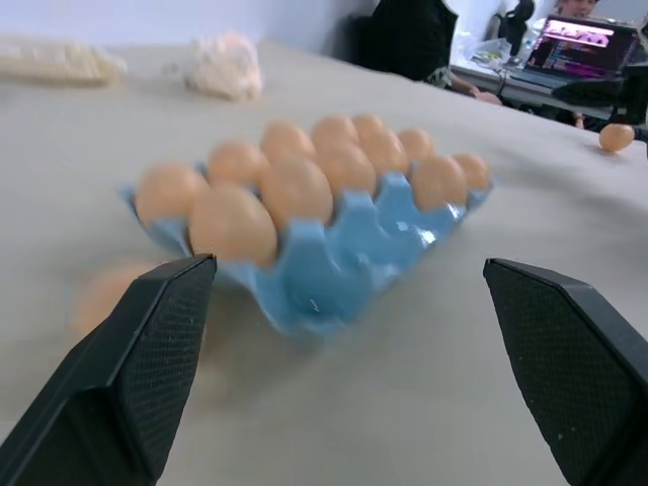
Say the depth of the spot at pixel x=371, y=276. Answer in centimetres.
18
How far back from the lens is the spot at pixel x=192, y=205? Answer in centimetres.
20
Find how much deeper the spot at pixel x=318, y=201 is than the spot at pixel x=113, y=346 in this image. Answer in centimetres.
15
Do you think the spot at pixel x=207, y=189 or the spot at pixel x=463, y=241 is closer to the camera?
spot at pixel x=207, y=189
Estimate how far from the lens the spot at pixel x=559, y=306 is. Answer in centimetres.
7
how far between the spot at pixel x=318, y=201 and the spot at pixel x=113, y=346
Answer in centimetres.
16
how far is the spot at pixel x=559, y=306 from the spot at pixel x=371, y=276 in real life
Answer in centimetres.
11
